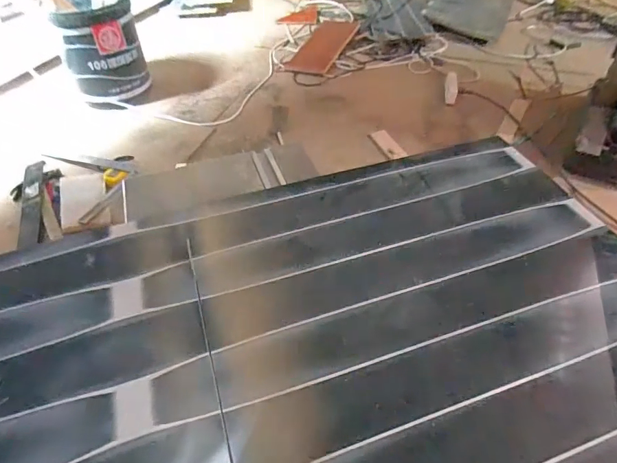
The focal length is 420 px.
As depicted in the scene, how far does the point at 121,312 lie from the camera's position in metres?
0.480

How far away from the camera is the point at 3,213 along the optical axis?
998 mm

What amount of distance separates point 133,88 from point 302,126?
1.825ft

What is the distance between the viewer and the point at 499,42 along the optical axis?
1.588m

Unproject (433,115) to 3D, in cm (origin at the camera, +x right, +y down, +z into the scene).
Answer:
(38.3, -35.8, 128.7)

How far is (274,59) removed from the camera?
1.533 metres

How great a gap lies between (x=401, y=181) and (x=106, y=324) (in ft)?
1.423

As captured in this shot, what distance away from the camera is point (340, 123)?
126.2 centimetres

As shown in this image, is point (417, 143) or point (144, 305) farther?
point (417, 143)

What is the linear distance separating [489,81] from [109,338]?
143.6cm

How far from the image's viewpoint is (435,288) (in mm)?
498

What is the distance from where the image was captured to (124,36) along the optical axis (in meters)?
1.236

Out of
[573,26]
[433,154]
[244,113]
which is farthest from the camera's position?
[573,26]

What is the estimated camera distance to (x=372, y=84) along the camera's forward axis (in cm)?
139.7

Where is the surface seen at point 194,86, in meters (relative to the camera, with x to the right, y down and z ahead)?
(-0.387, -0.492, 1.426)

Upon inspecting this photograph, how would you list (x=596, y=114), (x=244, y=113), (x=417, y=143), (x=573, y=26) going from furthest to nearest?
(x=573, y=26) → (x=244, y=113) → (x=417, y=143) → (x=596, y=114)

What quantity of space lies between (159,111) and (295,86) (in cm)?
45.1

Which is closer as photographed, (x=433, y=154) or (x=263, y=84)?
(x=433, y=154)

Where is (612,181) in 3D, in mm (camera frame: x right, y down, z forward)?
(724, -120, 997)

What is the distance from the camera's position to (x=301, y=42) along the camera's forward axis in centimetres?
160.7

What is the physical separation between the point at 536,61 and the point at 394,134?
0.699m

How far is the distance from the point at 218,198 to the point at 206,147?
62.8 cm

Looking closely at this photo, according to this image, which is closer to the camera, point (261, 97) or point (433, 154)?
point (433, 154)
